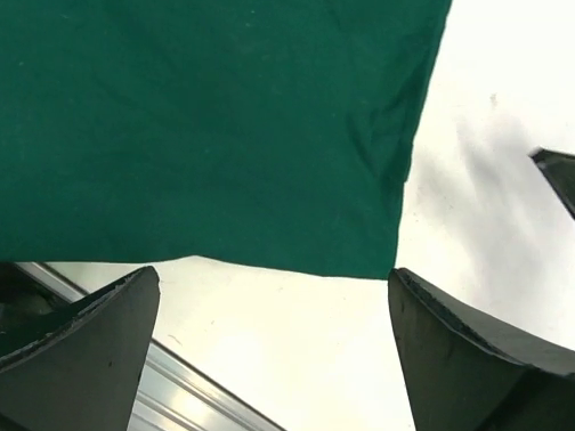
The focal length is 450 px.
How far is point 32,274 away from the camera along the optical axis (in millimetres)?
329

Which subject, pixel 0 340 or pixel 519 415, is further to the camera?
pixel 0 340

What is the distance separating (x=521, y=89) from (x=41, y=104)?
0.516 metres

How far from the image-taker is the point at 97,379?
0.102 meters

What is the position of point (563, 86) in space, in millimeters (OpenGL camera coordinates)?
(354, 166, -572)

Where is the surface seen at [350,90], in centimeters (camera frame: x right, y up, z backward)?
(5.0, 9.8, -35.5)

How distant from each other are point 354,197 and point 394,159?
48 millimetres

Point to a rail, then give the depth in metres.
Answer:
(212, 400), 0.427 metres

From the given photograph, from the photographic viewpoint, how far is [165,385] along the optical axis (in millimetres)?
401

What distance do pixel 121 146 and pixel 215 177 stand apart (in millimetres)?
64

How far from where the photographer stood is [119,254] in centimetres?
27.7

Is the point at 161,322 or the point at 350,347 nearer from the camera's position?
the point at 161,322

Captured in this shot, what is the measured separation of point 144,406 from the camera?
39.5 cm

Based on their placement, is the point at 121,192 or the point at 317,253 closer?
the point at 121,192

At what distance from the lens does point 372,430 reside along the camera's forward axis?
21.54 inches

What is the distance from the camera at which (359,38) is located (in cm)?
35.0

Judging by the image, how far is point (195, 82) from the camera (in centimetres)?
29.6

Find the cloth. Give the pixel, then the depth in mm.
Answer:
(178, 92), 290 mm

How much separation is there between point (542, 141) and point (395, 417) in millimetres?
403
